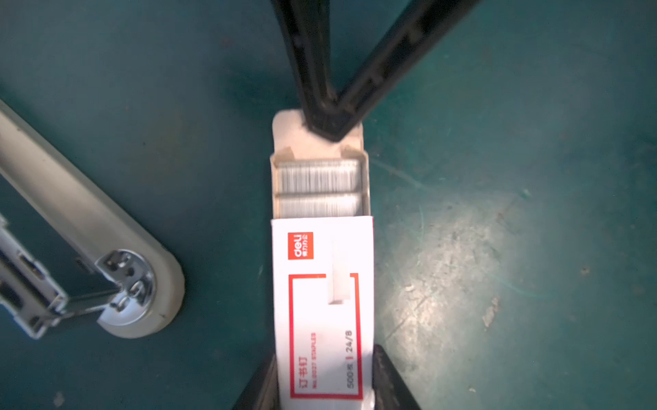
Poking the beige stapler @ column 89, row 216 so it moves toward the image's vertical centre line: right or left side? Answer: Left.
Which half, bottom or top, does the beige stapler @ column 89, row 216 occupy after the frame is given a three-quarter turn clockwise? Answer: Bottom.
